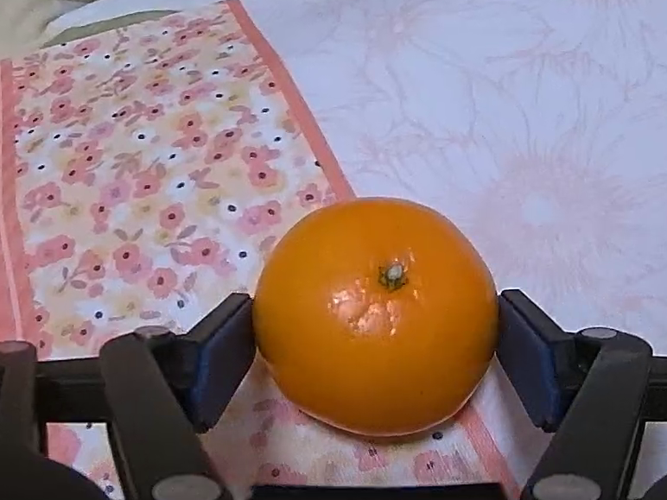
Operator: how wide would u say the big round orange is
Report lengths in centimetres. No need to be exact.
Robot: About 5 centimetres
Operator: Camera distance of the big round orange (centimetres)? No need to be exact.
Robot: About 13 centimetres
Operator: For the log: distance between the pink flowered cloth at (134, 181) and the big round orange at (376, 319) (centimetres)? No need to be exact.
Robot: About 12 centimetres
